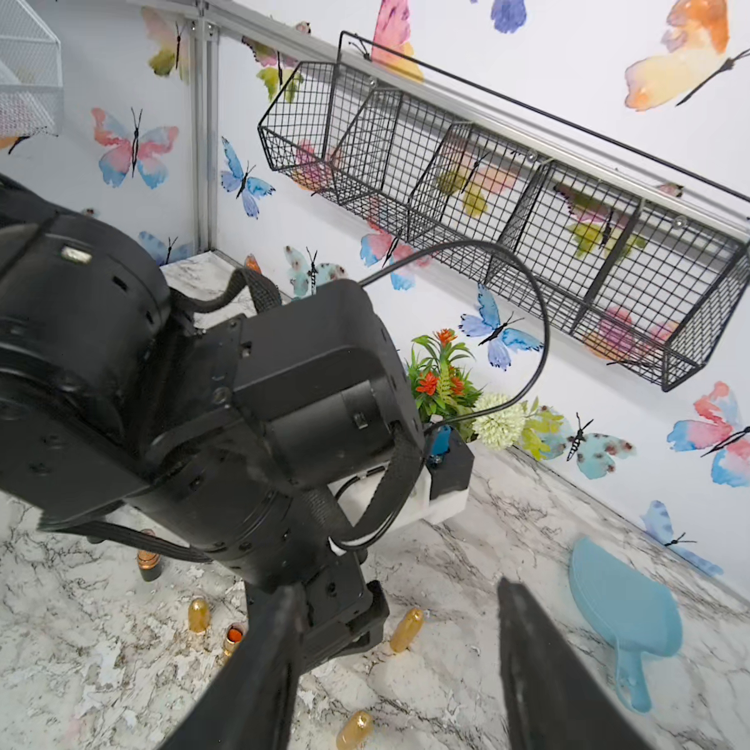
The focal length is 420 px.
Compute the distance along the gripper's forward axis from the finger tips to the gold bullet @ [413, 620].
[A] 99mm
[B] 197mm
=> B
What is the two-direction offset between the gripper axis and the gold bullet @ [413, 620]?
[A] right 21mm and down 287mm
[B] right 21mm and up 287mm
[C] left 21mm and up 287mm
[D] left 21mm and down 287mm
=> A
